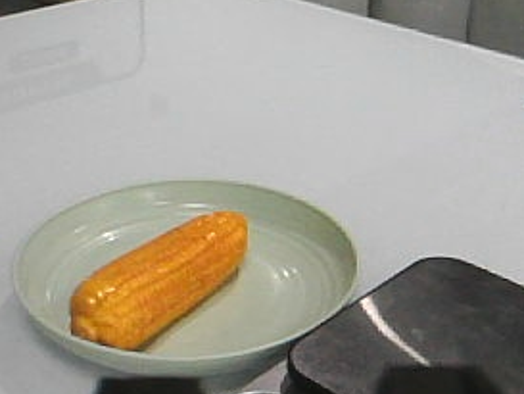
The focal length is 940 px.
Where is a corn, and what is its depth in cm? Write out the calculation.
Pixel: (156, 281)
Endpoints: (140, 247), (184, 314)
Size in the image = √((184 − 140)² + (314 − 247)²) = 80 px
True size ≈ 4.4 cm
Depth = focal length × true size ÷ size in the image = 940 × 4.4 ÷ 80 = 51.7 cm
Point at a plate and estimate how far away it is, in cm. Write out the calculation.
Pixel: (294, 281)
Endpoints: (14, 278), (356, 278)
Size in the image = 356 − 14 = 342 px
True size ≈ 19.1 cm
Depth = focal length × true size ÷ size in the image = 940 × 19.1 ÷ 342 = 52.5 cm
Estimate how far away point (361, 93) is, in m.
0.870
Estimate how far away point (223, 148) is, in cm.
74.8
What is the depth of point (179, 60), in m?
0.940
